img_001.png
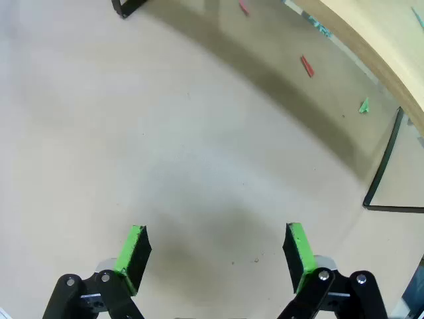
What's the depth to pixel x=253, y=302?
24.0 centimeters

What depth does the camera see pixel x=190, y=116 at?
24.9 centimeters

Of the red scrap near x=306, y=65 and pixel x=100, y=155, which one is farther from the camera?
the red scrap near x=306, y=65

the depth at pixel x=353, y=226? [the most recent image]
26.4 centimeters

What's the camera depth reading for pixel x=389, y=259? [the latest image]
26.9 centimeters

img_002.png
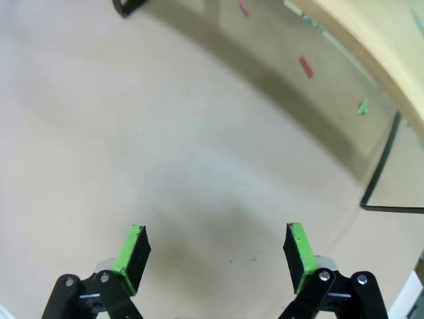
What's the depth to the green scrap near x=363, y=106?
28.9 centimeters

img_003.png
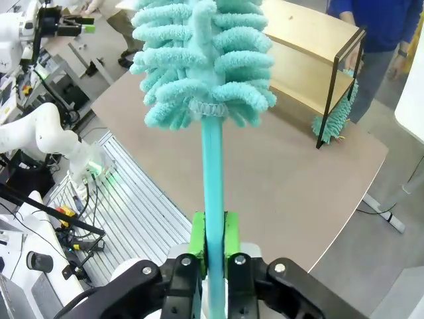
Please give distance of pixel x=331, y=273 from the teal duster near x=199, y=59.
157.2 centimeters

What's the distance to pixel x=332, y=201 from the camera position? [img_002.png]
27.1 centimeters

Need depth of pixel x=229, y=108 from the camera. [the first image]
25.5 centimeters

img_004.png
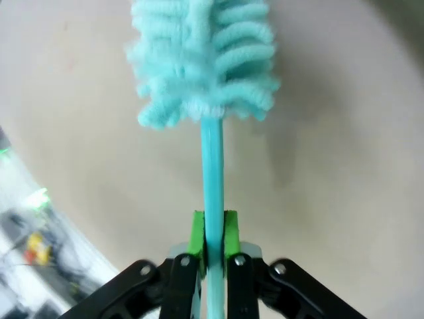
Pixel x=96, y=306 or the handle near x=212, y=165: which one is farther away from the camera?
the handle near x=212, y=165

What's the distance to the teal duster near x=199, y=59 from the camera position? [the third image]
9.3 centimeters

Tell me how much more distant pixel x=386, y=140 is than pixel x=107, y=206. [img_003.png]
57.4 centimeters

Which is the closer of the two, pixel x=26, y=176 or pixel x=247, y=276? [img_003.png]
pixel x=247, y=276

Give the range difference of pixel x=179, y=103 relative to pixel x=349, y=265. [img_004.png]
-11.7 centimeters

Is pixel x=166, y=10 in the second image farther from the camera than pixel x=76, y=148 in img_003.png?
no

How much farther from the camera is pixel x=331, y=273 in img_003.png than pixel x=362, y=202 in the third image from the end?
98.9 centimeters

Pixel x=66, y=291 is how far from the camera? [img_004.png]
62.8 centimeters

